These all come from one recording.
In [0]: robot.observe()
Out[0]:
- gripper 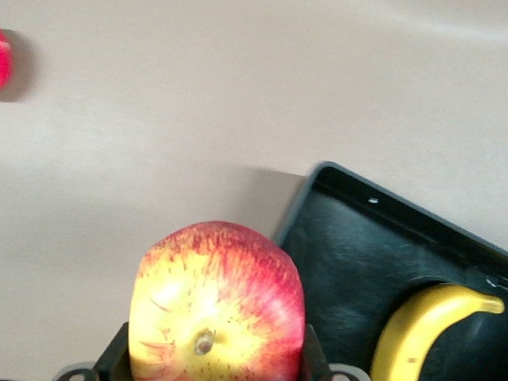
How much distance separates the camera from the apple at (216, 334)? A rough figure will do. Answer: Roughly 125 mm from the viewpoint.
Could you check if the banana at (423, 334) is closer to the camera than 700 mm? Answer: Yep
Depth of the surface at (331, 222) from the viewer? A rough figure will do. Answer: Its depth is about 407 mm.
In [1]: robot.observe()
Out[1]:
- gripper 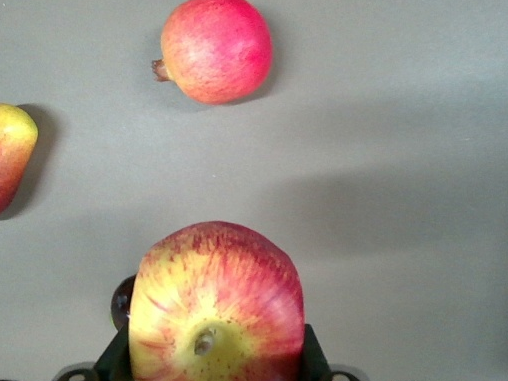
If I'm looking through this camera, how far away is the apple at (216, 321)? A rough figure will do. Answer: The depth is 125 mm.
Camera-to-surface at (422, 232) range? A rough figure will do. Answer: Its depth is about 334 mm.
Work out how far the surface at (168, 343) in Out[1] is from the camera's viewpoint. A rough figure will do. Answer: That's 124 mm.
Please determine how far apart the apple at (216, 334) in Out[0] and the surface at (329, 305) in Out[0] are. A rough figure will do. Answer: 308 mm
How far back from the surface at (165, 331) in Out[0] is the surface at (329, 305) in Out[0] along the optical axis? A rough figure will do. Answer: Roughly 286 mm farther from the camera.
